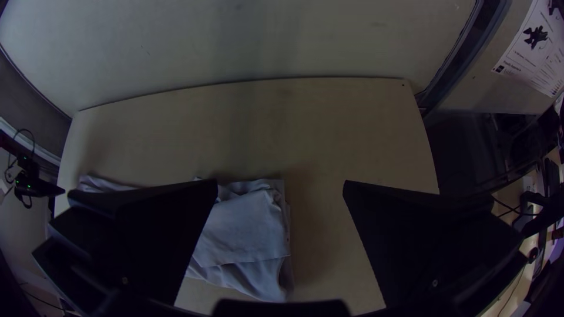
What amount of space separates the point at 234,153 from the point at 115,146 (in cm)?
36.5

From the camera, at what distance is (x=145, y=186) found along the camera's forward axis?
36.3cm

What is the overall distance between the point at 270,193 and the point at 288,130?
0.140 metres

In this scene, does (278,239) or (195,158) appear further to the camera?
(195,158)

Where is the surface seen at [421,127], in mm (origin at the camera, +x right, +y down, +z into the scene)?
(313, -14, 372)

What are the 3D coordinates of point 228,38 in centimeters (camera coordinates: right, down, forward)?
(-10.5, -19.3, 36.6)

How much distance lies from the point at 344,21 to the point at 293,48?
0.394 ft

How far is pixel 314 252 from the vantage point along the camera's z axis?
297 mm

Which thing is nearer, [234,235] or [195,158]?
[234,235]

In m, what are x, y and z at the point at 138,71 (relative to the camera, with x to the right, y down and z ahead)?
(-0.377, -0.165, 0.421)

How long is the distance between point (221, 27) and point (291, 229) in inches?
15.50

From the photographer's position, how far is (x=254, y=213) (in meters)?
0.294

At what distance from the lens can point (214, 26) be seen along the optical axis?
13.30 inches

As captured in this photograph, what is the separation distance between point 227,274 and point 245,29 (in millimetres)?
443

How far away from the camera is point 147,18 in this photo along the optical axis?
0.291m

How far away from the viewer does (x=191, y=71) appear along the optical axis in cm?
44.0

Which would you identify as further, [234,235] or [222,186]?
[222,186]

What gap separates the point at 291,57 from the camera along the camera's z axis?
0.413 meters

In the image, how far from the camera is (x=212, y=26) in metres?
0.337

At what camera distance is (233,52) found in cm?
39.9

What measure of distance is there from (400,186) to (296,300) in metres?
0.283
